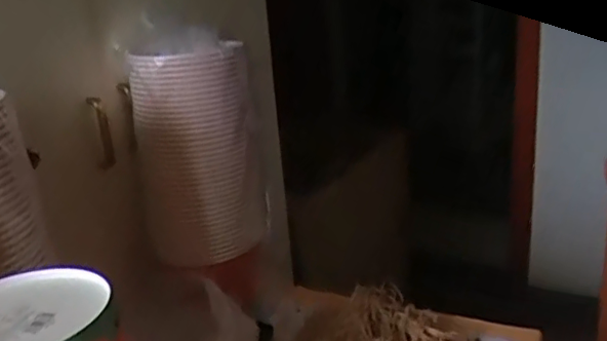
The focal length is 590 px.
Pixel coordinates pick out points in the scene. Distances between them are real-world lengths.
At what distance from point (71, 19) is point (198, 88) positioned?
0.201 m

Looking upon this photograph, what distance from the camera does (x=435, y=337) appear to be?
808 millimetres

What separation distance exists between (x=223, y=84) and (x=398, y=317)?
40.8 cm

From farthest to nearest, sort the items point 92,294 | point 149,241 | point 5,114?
point 149,241, point 5,114, point 92,294

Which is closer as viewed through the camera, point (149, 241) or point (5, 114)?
point (5, 114)

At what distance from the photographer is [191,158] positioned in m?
0.821

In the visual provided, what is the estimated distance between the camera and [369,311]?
0.851 metres

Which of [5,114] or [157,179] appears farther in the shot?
[157,179]

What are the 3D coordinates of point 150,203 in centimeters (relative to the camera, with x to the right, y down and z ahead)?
(-22.0, 4.8, 85.4)

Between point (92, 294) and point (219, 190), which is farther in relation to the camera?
point (219, 190)

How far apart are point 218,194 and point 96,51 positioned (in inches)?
10.09

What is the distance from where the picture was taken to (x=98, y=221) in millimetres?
873

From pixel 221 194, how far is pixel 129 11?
0.903 feet

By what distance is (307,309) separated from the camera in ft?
3.072

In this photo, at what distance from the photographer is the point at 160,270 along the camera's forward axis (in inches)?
35.05

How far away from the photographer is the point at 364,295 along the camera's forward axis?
0.874 metres

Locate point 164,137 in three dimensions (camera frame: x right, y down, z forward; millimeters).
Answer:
(-189, -45, 810)

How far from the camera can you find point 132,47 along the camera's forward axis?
2.632 ft

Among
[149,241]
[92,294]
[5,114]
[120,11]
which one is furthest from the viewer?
[149,241]

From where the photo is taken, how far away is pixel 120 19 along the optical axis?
79.9 cm

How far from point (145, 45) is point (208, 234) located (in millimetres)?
276

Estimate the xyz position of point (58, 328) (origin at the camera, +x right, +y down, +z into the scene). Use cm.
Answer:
(-17.3, 11.1, 42.1)

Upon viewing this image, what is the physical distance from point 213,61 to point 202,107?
0.065 metres
